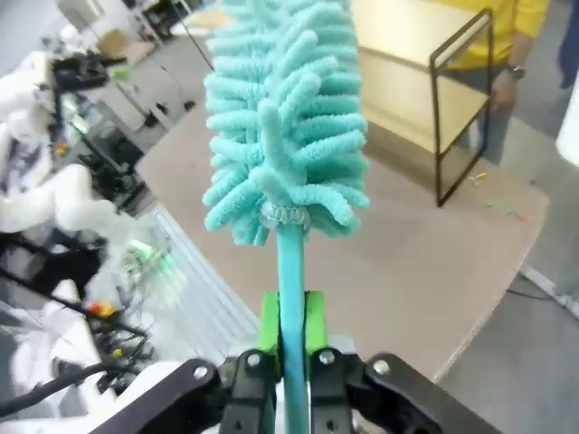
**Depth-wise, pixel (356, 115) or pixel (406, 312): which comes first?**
pixel (356, 115)

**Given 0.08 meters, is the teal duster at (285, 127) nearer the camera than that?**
no

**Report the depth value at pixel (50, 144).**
2.107 meters

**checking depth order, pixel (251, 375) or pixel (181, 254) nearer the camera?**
pixel (251, 375)

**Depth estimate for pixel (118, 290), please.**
1.073 meters

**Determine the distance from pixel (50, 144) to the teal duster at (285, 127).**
2.861 meters

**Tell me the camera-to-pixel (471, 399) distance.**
1.094 meters

